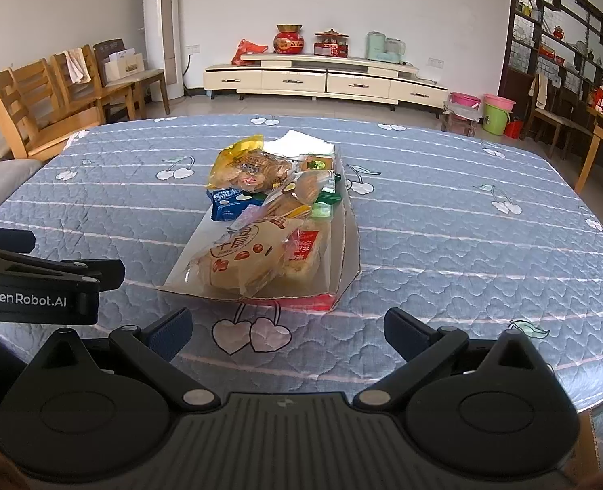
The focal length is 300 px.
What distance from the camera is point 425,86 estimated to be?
2281mm

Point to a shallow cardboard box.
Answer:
[345,240]

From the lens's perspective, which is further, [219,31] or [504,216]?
[219,31]

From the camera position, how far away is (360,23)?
6.944 ft

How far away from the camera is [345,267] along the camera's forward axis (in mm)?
280

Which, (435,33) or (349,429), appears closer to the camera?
(349,429)

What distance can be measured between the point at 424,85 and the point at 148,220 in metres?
2.72

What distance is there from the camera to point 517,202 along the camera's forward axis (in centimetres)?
42.2

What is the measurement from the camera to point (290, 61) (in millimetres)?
2284

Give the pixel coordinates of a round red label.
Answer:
(244, 255)

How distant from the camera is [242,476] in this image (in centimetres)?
3.9

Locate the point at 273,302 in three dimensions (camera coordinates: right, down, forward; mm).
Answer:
(-23, 48, 248)

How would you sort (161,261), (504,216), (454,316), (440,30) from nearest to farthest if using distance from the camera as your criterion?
(454,316) → (161,261) → (504,216) → (440,30)

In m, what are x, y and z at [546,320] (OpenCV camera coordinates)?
(0.261, 0.080, 0.234)

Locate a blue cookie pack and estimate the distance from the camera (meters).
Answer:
[230, 200], 0.319 meters

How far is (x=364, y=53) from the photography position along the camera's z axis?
230.7 centimetres

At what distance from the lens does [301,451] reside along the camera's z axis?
0.147ft

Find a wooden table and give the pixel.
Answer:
[595, 141]

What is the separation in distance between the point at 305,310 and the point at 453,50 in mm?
3038

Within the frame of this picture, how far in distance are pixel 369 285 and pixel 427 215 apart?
0.524 feet

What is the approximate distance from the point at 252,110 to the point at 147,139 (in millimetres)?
1950
